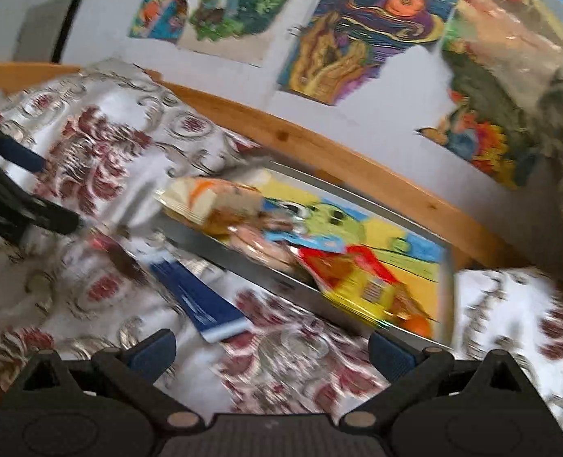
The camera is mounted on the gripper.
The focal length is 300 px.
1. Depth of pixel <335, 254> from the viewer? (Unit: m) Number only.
0.335
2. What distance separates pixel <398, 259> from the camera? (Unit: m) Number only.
0.414
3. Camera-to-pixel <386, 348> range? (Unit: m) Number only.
0.107
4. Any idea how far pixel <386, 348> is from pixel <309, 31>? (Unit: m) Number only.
0.617
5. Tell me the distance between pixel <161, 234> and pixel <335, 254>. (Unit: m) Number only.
0.215
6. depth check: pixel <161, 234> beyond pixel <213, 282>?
yes
